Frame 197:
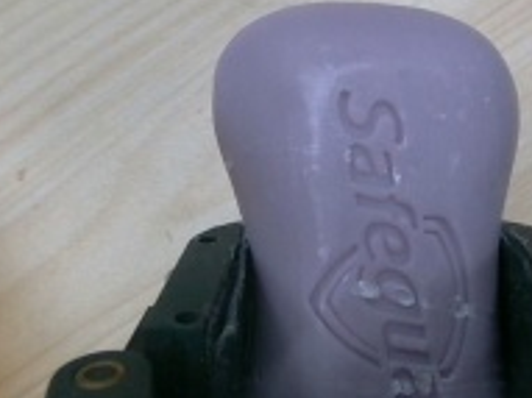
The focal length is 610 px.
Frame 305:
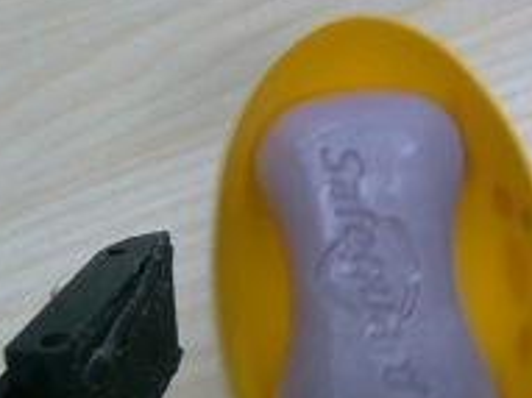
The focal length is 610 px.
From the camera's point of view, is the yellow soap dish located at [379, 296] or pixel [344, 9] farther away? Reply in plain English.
Pixel [344, 9] is further.
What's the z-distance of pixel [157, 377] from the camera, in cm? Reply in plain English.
Close to 9.1 centimeters.
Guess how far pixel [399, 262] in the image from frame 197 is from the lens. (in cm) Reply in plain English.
Pixel [399, 262] in the image from frame 197 sits about 7.2 centimeters away.
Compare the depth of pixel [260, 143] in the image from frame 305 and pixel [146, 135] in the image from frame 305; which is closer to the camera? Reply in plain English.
Pixel [260, 143] in the image from frame 305, I think.
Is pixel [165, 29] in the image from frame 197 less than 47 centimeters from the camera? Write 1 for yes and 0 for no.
1
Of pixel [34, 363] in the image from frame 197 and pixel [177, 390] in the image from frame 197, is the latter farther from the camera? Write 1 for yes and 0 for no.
0
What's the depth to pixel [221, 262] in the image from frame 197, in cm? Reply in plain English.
Somewhere near 8.3 centimeters.
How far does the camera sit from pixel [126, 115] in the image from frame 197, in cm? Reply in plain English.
About 19.9 centimeters from the camera.
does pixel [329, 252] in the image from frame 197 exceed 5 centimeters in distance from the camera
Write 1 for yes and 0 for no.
1
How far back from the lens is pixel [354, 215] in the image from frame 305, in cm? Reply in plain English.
Pixel [354, 215] in the image from frame 305 sits about 13.3 centimeters away.
